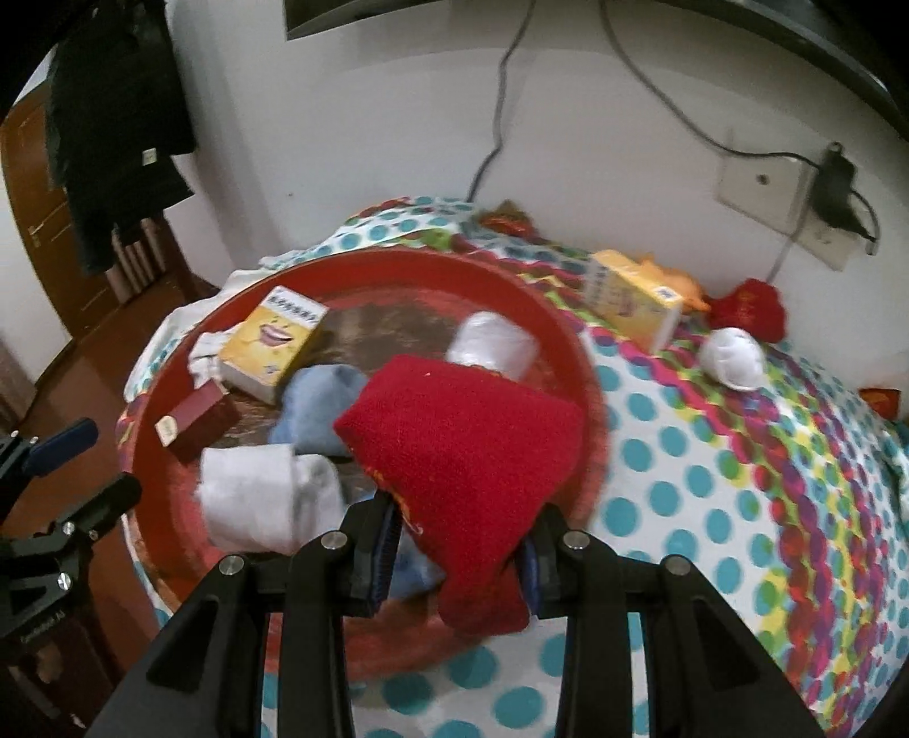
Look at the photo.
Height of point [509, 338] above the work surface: 0.04 m
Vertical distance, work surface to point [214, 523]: 0.05 m
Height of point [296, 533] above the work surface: 0.03 m
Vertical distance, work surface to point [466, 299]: 0.00 m
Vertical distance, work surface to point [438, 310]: 0.00 m
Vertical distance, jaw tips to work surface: 0.06 m
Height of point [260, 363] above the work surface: 0.03 m
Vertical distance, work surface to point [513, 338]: 0.04 m
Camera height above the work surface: 0.18 m
